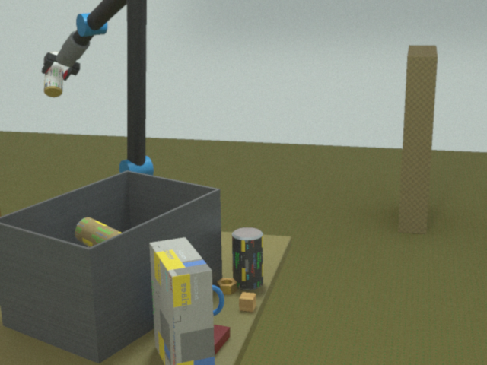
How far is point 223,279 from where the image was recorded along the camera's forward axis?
1594 millimetres

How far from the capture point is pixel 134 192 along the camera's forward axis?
66.37 inches

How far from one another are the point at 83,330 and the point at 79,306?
0.047 meters

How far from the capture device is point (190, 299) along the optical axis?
1.194 meters

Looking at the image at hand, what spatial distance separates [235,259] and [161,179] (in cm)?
24.1

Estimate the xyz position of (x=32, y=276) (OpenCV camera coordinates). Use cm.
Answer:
(-38.7, 17.2, 135.8)

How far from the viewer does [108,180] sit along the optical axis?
1633 mm

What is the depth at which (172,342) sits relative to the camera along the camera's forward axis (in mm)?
1228

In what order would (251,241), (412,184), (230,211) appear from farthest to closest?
(230,211) > (412,184) > (251,241)

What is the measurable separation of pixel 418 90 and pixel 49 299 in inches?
115.42

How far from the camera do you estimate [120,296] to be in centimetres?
133.6

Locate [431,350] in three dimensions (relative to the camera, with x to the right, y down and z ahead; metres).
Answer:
(0.751, 0.672, 2.951)

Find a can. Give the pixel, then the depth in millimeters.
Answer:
(54, 80), 2127 millimeters

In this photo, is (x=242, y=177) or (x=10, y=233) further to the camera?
(x=242, y=177)

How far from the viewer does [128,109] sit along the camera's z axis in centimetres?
177.7

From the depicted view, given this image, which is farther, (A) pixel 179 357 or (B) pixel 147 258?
(B) pixel 147 258

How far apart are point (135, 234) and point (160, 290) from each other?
129 millimetres

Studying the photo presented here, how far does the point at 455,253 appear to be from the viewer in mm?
3868
